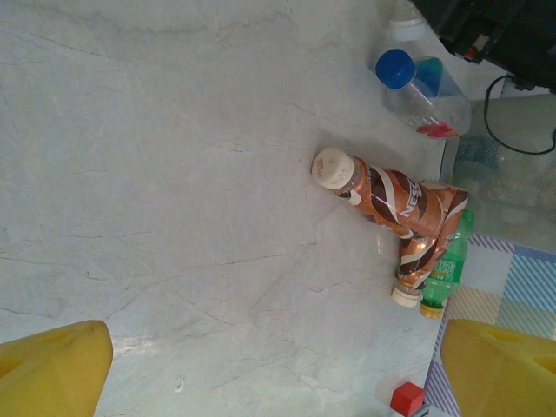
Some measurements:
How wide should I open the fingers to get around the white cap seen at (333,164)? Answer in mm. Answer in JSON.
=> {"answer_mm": 33}
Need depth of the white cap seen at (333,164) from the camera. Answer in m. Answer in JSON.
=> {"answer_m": 0.273}
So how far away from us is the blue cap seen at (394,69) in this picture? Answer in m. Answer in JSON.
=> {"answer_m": 0.299}
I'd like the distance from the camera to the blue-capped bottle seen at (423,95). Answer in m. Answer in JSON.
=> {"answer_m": 0.320}
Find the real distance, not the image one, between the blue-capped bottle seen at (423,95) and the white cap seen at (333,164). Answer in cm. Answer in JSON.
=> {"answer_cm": 12.8}
